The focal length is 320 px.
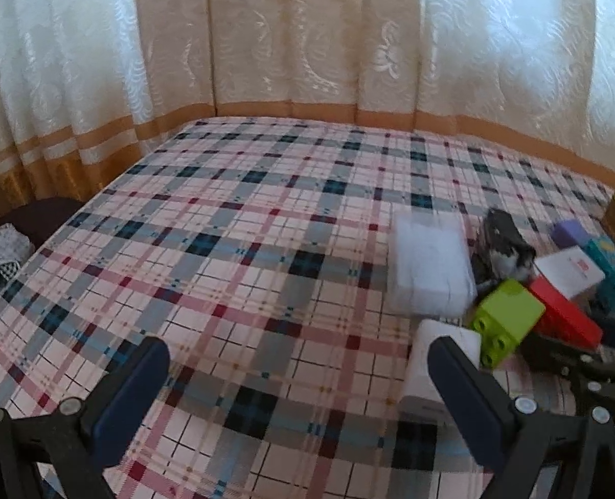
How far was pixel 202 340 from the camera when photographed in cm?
16.8

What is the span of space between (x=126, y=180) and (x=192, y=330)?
9.61 inches

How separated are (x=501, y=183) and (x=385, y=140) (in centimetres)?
16.2

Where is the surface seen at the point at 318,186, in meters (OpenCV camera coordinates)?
(0.010, -0.060, 0.295)

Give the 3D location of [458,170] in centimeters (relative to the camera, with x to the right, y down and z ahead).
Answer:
(18.0, -9.4, 33.3)

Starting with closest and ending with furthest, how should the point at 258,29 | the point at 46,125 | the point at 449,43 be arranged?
the point at 449,43, the point at 258,29, the point at 46,125

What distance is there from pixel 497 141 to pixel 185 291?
0.46 metres

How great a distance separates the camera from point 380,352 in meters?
0.16

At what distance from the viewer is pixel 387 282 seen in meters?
0.20

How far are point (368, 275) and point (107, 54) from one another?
553 mm

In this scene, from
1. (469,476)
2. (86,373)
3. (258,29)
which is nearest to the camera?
(469,476)

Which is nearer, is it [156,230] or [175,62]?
[156,230]

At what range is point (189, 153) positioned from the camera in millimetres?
366

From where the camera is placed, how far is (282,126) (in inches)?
16.87

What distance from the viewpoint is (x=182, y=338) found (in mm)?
169

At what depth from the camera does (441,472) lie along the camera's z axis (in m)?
0.11

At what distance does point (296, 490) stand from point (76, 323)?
17.7 cm

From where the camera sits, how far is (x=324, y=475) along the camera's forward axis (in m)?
0.11

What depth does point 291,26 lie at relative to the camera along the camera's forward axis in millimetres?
350

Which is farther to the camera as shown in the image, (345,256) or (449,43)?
(449,43)

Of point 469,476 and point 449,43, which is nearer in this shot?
point 469,476

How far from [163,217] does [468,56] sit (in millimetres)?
427

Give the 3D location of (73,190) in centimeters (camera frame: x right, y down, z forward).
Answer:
(-57.2, -14.7, 60.2)
